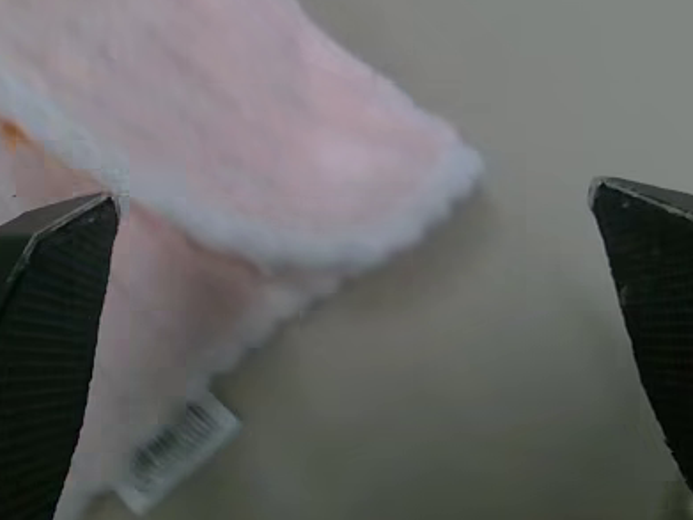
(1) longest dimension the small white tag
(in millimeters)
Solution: It comes to about 23 mm.
